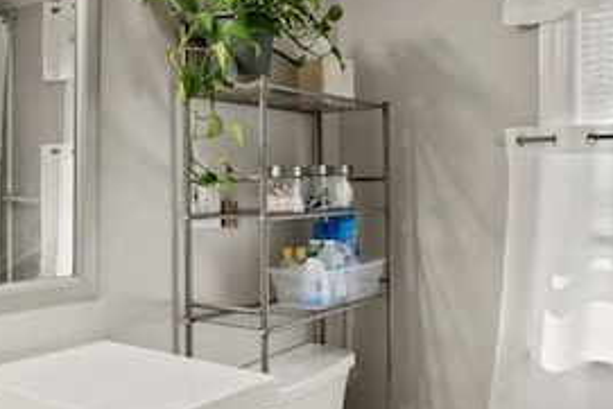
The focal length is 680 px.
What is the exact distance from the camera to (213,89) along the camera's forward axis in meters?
1.64

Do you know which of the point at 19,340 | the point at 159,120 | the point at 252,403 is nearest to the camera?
the point at 252,403

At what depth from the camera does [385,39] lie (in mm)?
2207

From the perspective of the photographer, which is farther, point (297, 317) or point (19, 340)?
point (297, 317)

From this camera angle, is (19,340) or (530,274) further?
(530,274)

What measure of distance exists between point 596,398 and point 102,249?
1311 millimetres

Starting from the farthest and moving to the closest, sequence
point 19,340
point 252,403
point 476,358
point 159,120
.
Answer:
point 476,358 > point 159,120 > point 19,340 > point 252,403

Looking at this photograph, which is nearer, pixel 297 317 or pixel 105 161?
pixel 105 161

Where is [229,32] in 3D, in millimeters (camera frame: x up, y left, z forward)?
(402, 179, 1565)

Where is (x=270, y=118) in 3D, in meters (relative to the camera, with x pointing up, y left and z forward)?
(0.26, 0.11, 2.06)

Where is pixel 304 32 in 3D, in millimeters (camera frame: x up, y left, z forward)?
(521, 7, 2027)

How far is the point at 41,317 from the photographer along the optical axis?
141 centimetres

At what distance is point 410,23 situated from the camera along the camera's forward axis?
215 centimetres

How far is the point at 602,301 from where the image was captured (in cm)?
179

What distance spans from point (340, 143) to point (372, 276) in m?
0.50

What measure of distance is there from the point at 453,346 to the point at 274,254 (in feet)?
2.04

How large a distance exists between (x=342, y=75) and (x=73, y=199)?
0.86 m

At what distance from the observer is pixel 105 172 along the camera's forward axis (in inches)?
60.6

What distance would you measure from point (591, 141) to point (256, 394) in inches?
45.4

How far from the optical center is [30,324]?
1394mm

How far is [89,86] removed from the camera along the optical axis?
1477 millimetres

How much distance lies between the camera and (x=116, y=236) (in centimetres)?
157

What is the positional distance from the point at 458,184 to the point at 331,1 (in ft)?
2.55
